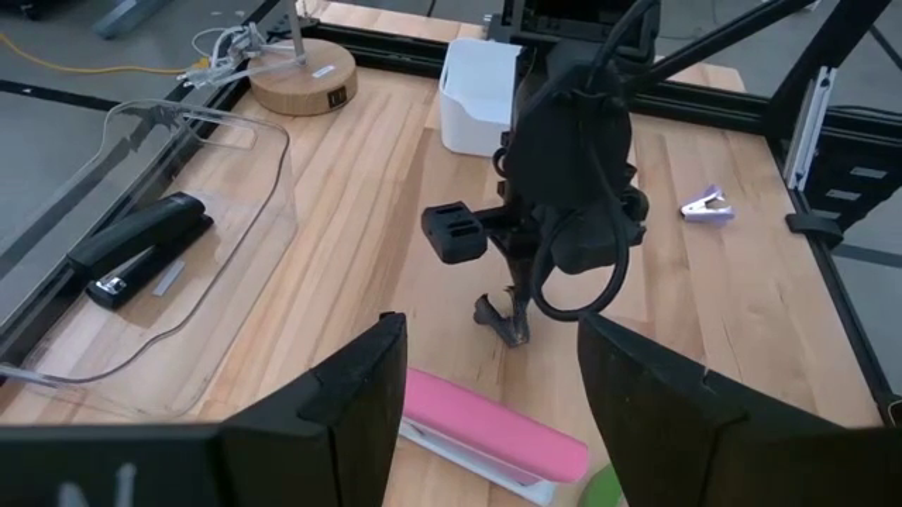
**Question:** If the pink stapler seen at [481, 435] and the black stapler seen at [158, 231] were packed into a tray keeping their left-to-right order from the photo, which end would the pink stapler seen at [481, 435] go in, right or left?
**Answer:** right

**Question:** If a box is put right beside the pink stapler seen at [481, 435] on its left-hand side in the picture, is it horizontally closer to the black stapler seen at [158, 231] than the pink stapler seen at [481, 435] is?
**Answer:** yes

